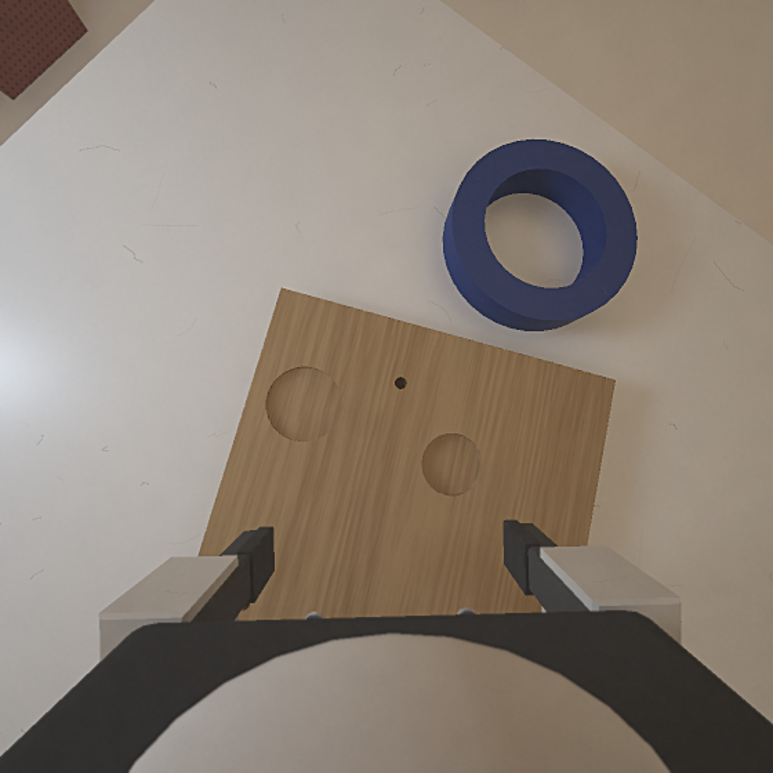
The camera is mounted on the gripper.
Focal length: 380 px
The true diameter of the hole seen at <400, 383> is 7 millimeters.
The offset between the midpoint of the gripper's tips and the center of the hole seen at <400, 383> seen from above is 74 millimeters.
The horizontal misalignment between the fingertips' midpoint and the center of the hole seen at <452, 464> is 49 millimeters.
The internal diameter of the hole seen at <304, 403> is 42 millimeters.
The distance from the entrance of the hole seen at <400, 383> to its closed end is 11 millimeters.
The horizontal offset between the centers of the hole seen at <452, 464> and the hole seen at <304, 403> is 89 millimeters.
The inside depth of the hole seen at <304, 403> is 3 millimeters.
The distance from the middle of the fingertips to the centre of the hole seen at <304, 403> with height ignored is 74 millimeters.
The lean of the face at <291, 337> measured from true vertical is 90°.
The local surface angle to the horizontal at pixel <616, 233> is 0°.
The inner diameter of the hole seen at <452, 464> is 35 millimeters.
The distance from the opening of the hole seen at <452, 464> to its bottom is 5 millimeters.
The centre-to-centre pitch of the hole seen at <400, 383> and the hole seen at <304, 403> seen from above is 55 millimeters.
